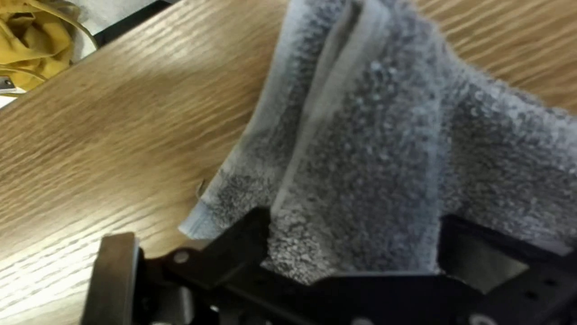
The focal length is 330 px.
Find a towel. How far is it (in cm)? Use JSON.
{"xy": [391, 141], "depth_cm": 12.6}
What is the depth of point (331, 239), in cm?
14.2
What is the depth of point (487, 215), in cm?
13.5
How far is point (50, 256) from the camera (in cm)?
17.0
